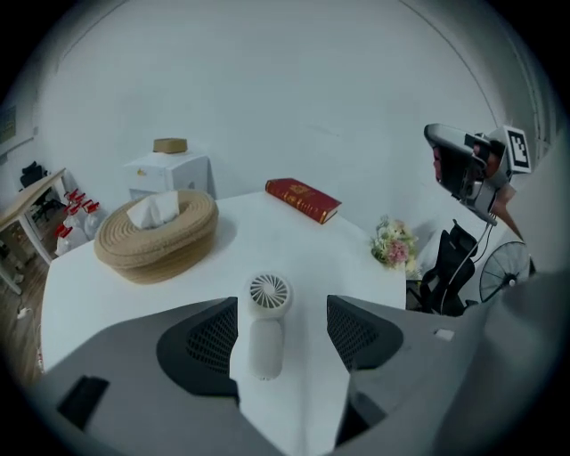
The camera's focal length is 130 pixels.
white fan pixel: (264, 329)
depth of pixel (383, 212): 80 cm.
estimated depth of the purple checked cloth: Not in this picture.
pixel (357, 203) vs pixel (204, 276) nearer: Pixel (204, 276).
